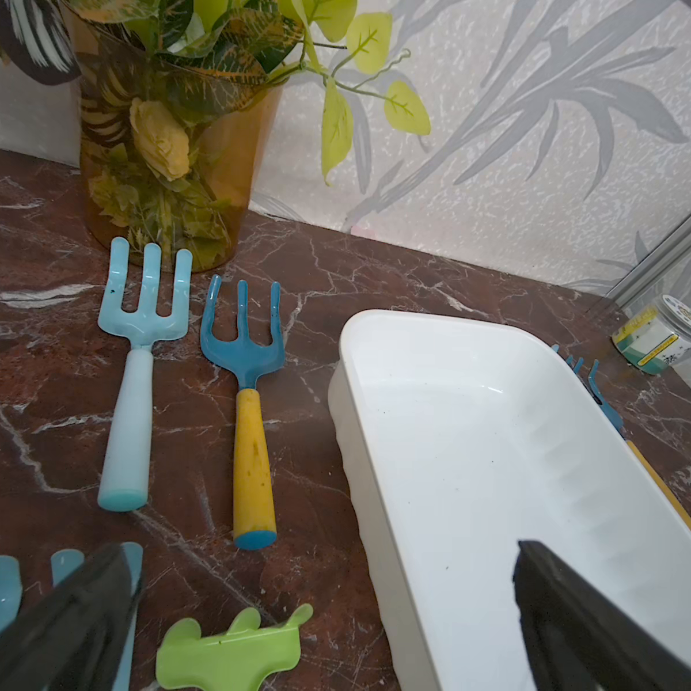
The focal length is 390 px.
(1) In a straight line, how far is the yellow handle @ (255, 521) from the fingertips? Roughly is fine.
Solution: 14 cm
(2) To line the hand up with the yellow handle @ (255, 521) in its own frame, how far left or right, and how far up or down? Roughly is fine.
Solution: left: 4 cm, down: 10 cm
